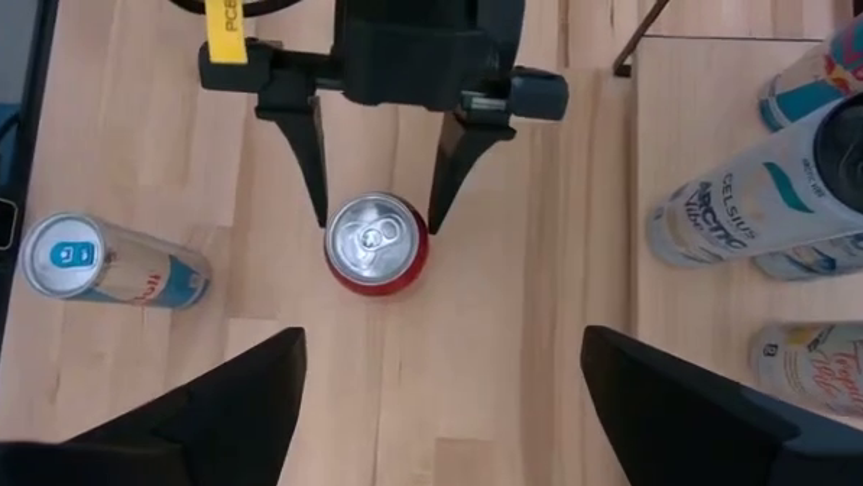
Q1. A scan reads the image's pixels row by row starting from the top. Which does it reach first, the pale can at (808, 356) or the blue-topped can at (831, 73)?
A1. the blue-topped can

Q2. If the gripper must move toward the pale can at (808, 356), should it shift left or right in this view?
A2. right

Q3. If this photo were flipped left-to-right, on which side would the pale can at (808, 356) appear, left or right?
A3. left

